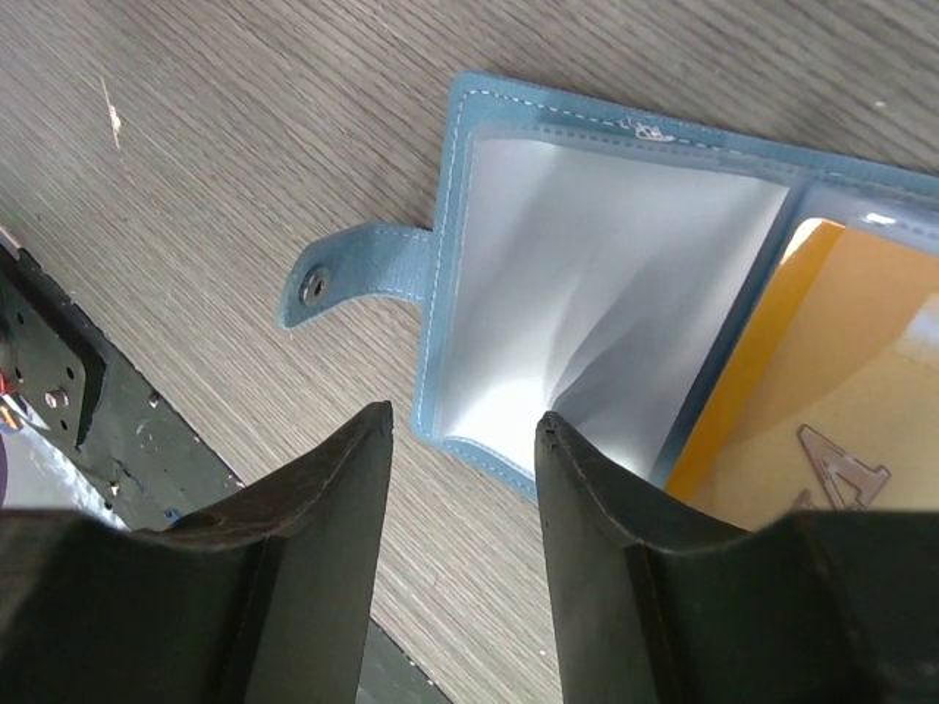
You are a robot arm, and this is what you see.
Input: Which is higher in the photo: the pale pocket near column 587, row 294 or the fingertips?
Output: The pale pocket near column 587, row 294.
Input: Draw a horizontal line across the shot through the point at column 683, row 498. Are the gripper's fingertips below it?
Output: No.
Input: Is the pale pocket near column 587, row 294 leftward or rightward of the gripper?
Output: right
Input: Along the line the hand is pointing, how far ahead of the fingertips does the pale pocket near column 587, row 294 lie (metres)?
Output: Approx. 0.012m.
